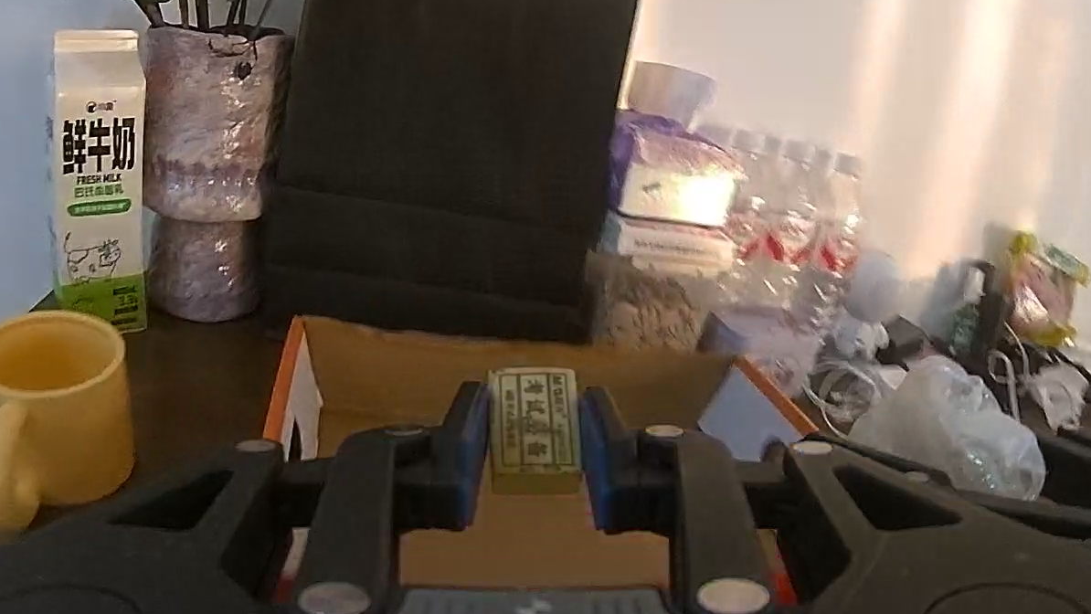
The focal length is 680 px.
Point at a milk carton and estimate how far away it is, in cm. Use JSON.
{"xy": [98, 181], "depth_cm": 42.6}
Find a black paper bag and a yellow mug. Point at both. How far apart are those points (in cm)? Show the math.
Black paper bag: at (450, 144), depth ≈ 51.7 cm
Yellow mug: at (52, 409), depth ≈ 27.0 cm
Offset in the image plane ≈ 23.5 cm
Depth offset = 51.7 − 27.0 = 24.7 cm
Total distance = √(offset in the image plane² + depth offset²) = √(23.5² + 24.7²) = 34.1 cm
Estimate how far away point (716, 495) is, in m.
0.081
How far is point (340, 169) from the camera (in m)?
0.512
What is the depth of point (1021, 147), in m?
0.739
